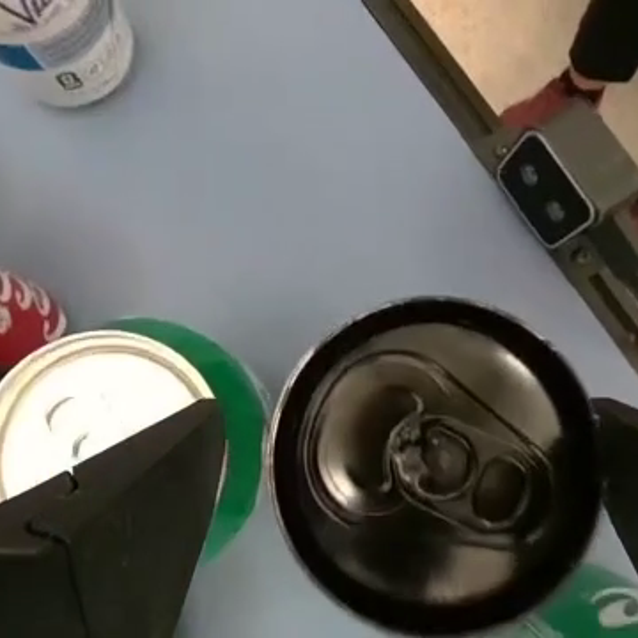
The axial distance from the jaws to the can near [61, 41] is 14.7cm.
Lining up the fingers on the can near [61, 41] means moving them 12.4cm to the left and 8.3cm up.
